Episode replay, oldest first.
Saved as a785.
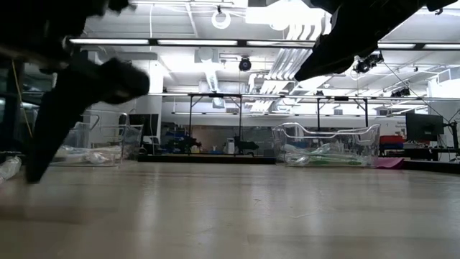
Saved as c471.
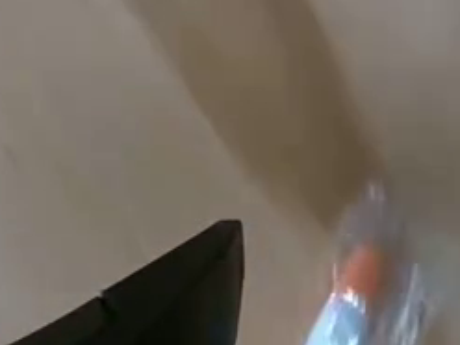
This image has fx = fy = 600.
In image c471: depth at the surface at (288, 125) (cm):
12
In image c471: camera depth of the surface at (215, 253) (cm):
9
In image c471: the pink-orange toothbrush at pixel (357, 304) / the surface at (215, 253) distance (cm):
4
